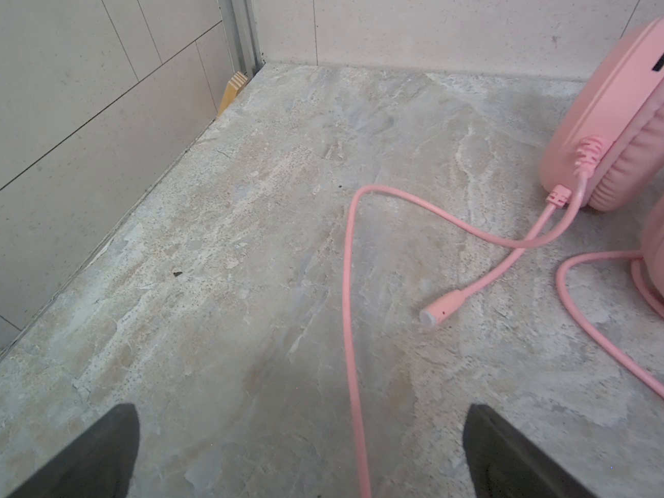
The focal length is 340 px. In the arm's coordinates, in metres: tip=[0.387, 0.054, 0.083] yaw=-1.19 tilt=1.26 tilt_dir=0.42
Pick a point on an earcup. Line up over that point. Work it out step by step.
Earcup: at (632, 156)
Where the gripper would land: (316, 486)
Gap right in the picture ≈ 0.167 m
Gap up in the picture ≈ 0.112 m
Picture right, in the arm's axes = (cos(yaw), sin(yaw)) = (cos(-1.19), sin(-1.19)) = (0.372, -0.928)
Picture up, in the arm's axes = (-sin(yaw), cos(yaw)) = (0.928, 0.372)
Move = gap right × picture right + gap up × picture up = 0.167 × (0.372, -0.928) + 0.112 × (0.928, 0.372) = (0.166, -0.113) m
Target = tip + move = (0.387, 0.054) + (0.166, -0.113) = (0.553, -0.059) m
Distance to move = √(0.166² + (-0.113)²) = 0.201 m
Already lined up (within 0.02 m)? 0.201 ≥ 0.02, so no
